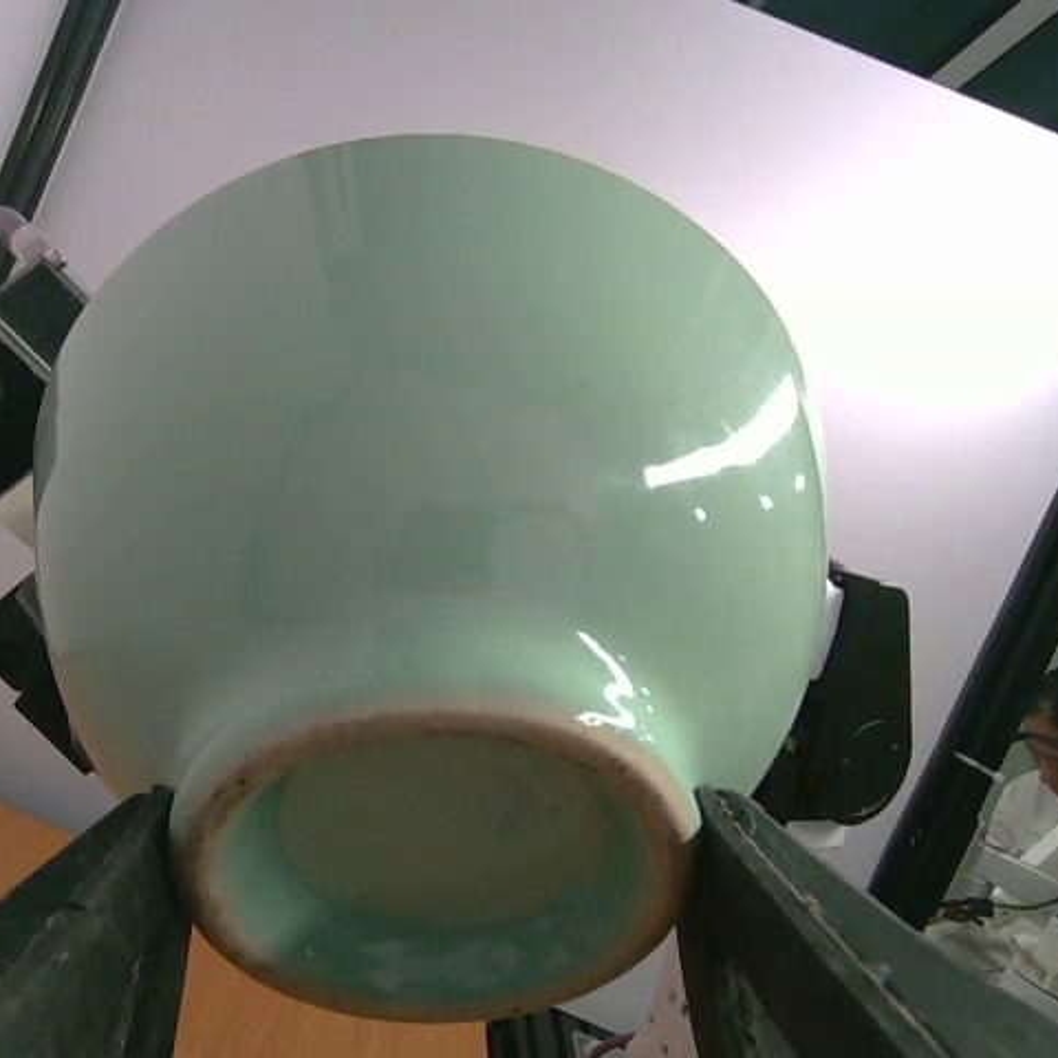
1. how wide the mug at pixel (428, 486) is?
Somewhere near 9.9 cm.
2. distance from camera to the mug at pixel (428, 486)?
About 8.5 cm.
